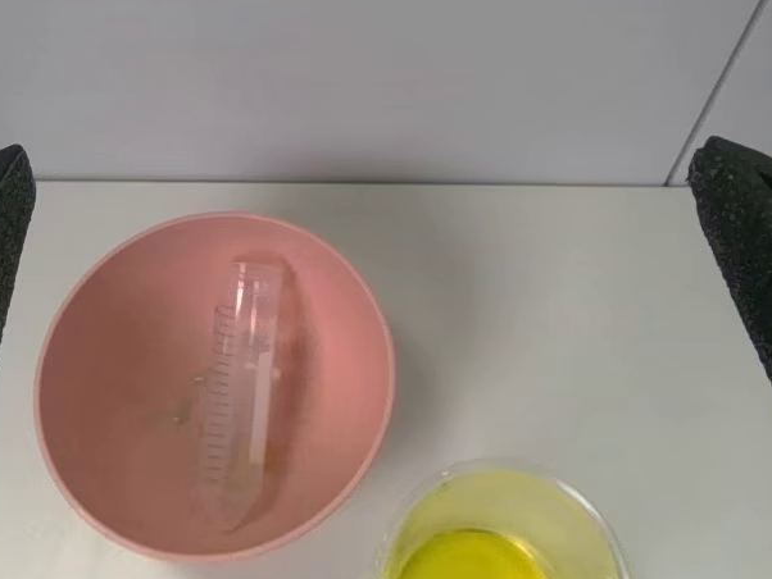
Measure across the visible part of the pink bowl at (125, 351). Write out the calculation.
True size ≈ 14.8 cm
Edge pixels: (36, 386), (393, 386)
Size in pixels = 393 - 36 = 357 px
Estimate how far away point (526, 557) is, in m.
0.360
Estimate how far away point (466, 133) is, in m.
0.424
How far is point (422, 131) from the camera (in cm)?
42.3
